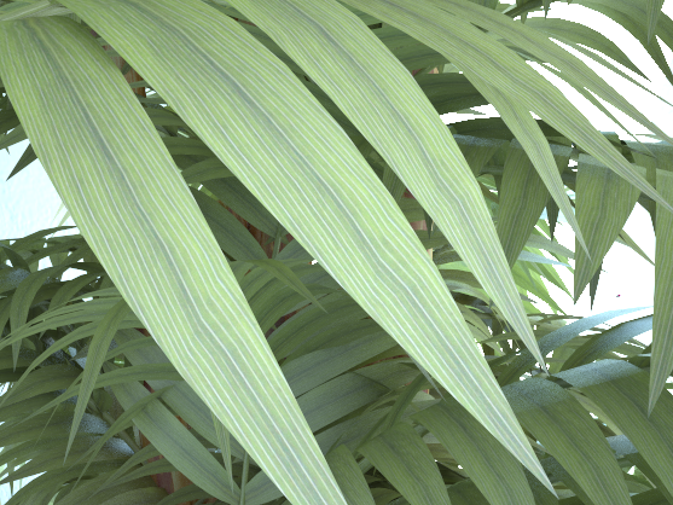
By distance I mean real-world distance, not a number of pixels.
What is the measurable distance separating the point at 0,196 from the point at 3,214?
0.04m

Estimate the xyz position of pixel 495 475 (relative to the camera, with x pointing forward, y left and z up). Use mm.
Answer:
(294, -43, -61)

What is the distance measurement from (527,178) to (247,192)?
7.4 inches

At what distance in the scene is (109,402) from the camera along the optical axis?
21.0 inches

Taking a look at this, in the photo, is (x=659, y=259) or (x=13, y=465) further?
(x=13, y=465)

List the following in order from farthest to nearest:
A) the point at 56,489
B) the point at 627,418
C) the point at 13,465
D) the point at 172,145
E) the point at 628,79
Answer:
the point at 13,465 > the point at 56,489 > the point at 172,145 > the point at 627,418 > the point at 628,79

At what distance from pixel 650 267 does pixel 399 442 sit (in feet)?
5.67

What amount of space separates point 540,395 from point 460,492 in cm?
6

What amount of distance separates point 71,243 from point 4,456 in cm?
14

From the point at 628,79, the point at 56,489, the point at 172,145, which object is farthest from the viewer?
the point at 56,489

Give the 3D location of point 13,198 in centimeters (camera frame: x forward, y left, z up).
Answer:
(163, 50, 8)

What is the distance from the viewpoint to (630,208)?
269 millimetres

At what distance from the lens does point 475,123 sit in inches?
15.4

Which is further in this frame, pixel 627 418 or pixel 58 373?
pixel 58 373

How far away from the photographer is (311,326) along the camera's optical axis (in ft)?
1.37

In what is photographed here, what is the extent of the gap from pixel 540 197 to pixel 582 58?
1.77 meters

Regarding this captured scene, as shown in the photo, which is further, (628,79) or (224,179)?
(224,179)

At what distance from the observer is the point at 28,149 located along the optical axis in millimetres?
506

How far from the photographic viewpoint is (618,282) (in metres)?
1.98

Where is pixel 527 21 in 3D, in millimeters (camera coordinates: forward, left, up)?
(498, -86, 105)

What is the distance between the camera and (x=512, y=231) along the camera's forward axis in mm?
286

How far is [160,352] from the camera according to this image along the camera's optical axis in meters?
0.45

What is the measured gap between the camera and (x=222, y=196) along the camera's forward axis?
1.53 feet
